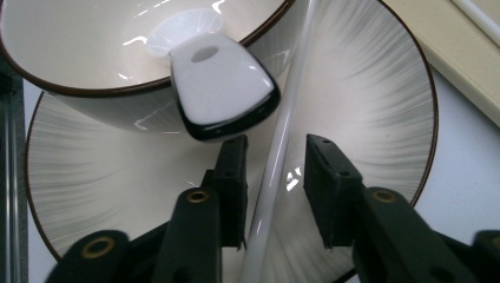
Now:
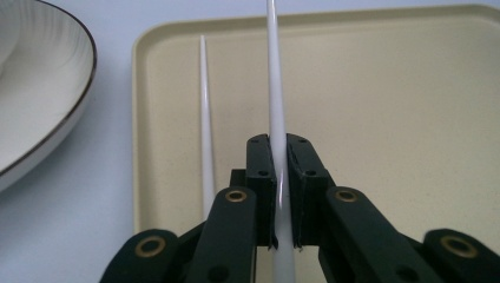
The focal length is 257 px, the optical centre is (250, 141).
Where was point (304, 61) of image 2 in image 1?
out of view
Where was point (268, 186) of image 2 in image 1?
on the gripper
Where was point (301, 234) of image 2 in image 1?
on the gripper
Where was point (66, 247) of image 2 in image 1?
[458, 201]
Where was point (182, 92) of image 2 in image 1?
[438, 18]
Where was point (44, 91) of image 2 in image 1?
[303, 57]
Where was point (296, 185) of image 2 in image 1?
on the gripper
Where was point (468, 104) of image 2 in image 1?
out of view
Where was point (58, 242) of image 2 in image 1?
[446, 199]
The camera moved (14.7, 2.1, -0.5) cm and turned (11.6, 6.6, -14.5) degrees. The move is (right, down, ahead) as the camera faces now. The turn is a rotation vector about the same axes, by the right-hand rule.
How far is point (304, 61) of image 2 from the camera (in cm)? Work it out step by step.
Match in image 1: out of view, so can't triangulate
Estimated depth ≈ 20.6 cm
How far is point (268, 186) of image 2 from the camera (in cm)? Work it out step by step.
Match in image 1: it moves with the camera, so can't triangulate
Estimated depth ≈ 7.7 cm
